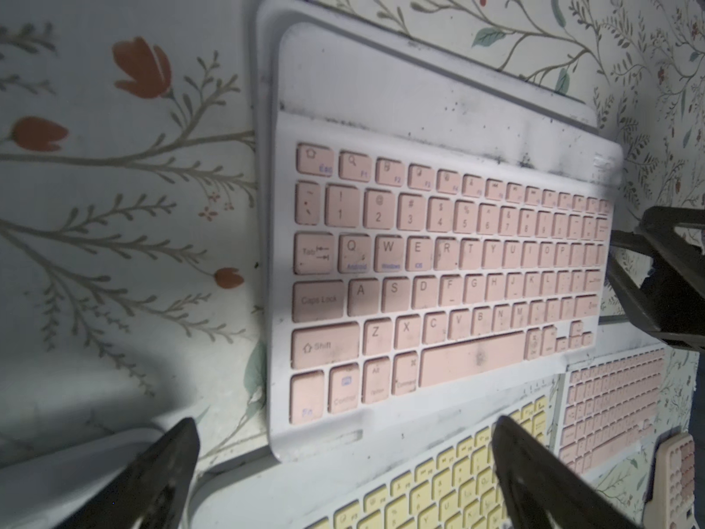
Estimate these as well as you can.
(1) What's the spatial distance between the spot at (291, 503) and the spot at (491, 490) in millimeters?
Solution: 157 millimeters.
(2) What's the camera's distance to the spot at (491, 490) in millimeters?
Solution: 210 millimeters.
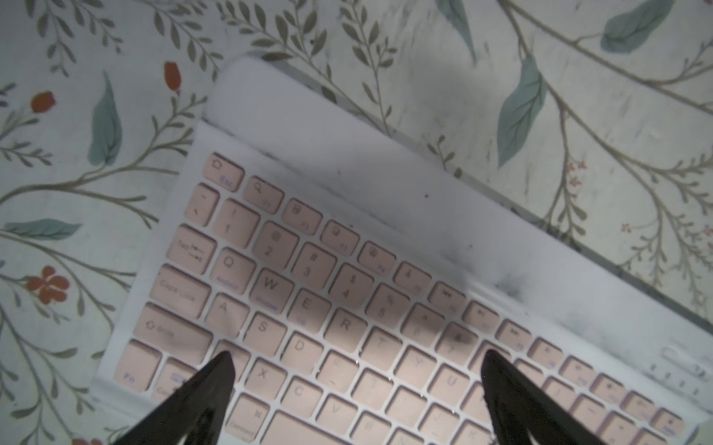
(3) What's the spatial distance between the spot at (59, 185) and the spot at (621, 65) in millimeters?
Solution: 227 millimeters.
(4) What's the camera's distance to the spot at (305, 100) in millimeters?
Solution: 97 millimeters.
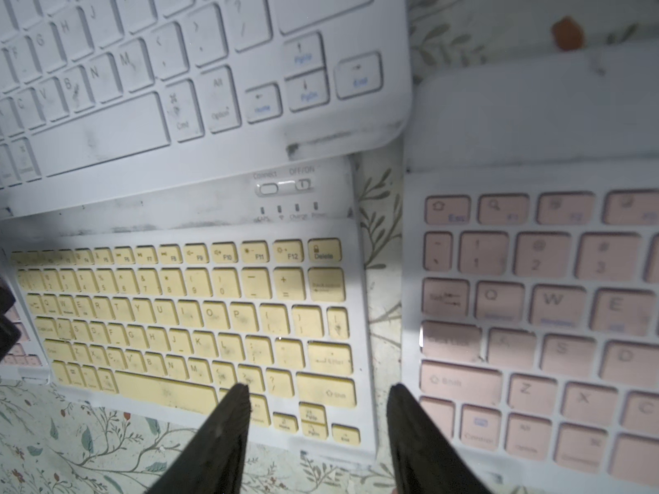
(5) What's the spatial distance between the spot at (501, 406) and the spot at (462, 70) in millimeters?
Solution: 115 millimeters.
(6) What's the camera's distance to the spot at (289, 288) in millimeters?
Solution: 126 millimeters.
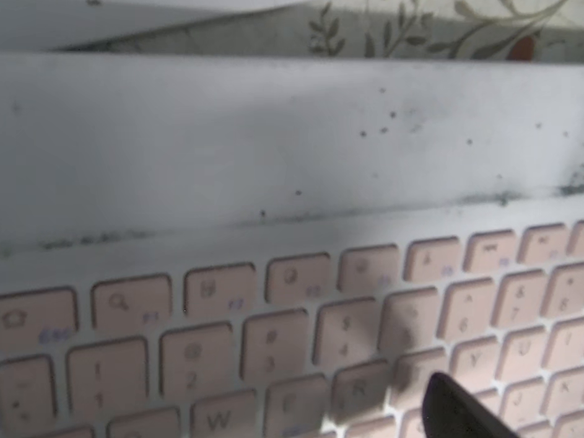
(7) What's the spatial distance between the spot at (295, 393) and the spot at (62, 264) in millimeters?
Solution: 56 millimeters.
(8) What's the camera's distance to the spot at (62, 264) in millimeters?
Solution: 64 millimeters.
